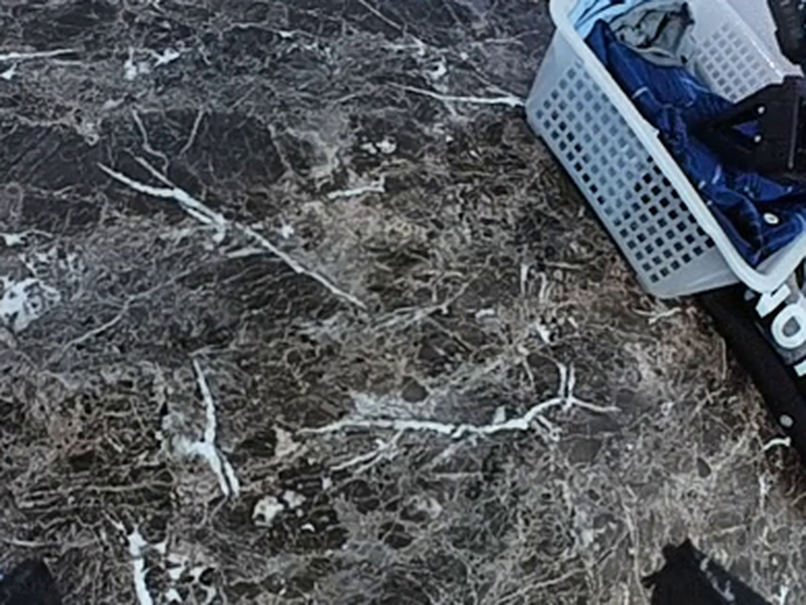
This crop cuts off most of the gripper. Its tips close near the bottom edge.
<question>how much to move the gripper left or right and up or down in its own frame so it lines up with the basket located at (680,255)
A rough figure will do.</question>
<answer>You'd move 9 inches to the right and 5 inches down.</answer>
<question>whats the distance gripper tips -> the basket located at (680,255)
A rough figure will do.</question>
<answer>My estimate: 18 inches.</answer>
